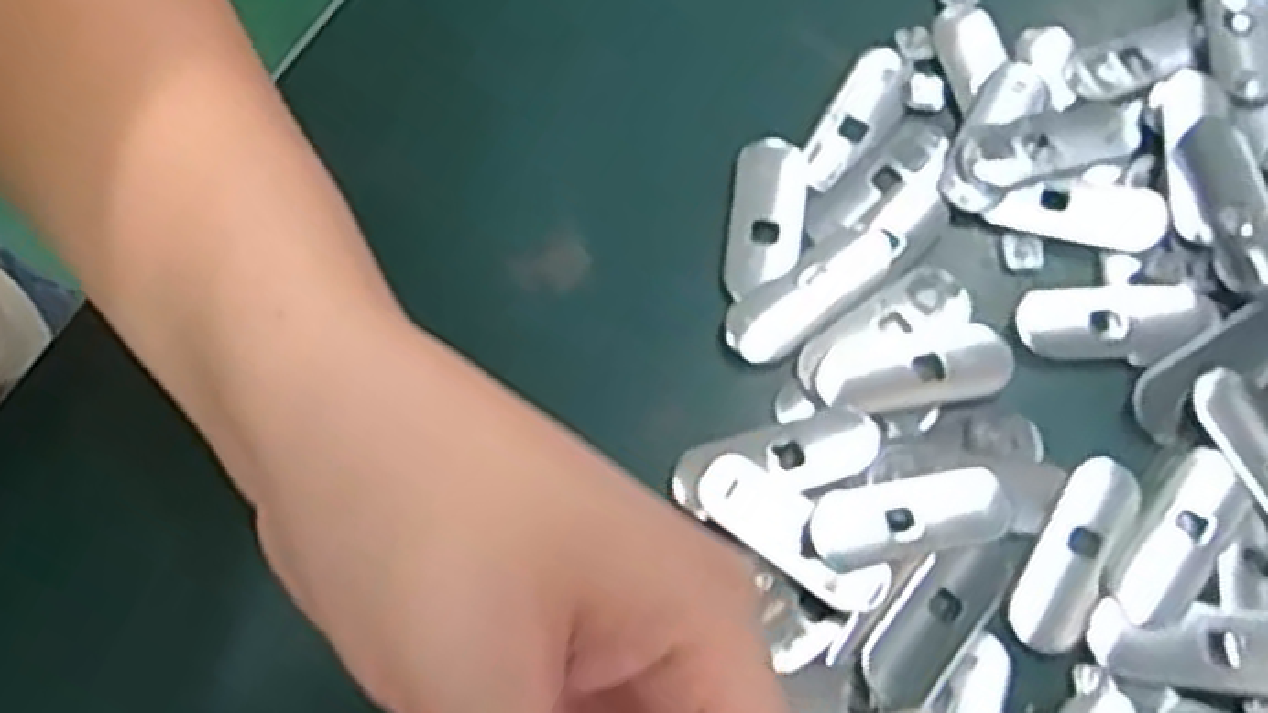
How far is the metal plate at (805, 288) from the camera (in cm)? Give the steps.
Opposite edges: (731, 350), (901, 235)
Real span: about 5.4 cm
Span in pixels = sqrt((901 - 731)^2 + (350 - 235)^2) = 205 px
Focal length: about 1280 px
Depth = focal length * real span / span in pixels = 1280 * 5.4 / 205 = 33.7 cm
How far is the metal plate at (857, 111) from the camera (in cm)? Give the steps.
Opposite edges: (901, 55), (808, 186)
Real span: about 4.5 cm
Span in pixels = sqrt((901 - 808)^2 + (186 - 55)^2) = 161 px
Depth = focal length * real span / span in pixels = 1280 * 4.5 / 161 = 35.8 cm
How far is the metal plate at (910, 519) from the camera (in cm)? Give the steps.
Opposite edges: (808, 537), (1008, 496)
Real span: about 4.9 cm
Span in pixels = sqrt((1008 - 808)^2 + (537 - 496)^2) = 204 px
Depth = focal length * real span / span in pixels = 1280 * 4.9 / 204 = 30.7 cm
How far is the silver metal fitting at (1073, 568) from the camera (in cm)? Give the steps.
Opposite edges: (1116, 462), (1031, 649)
Real span: about 5.0 cm
Span in pixels = sqrt((1116 - 1031)^2 + (649 - 462)^2) = 205 px
Depth = focal length * real span / span in pixels = 1280 * 5.0 / 205 = 31.2 cm
